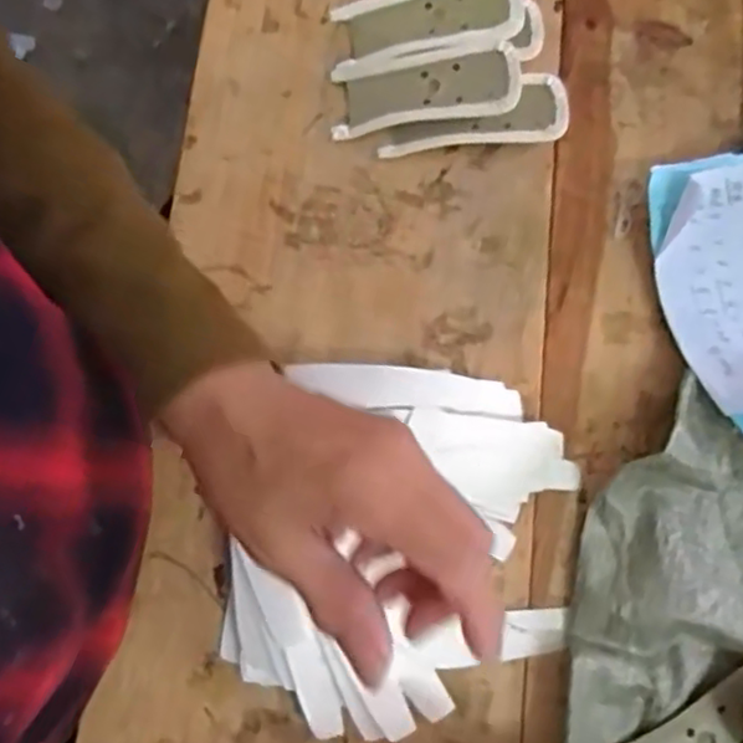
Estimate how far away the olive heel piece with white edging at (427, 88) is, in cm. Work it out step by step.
Opposite edges: (345, 106), (522, 77)
Physical size ≈ 11.1 cm
Apparent size = √((522 - 345)² + (106 - 77)²) = 179 px
Focal length ≈ 750 px
Distance = focal length × physical size / apparent size = 750 × 11.1 / 179 = 46.5 cm
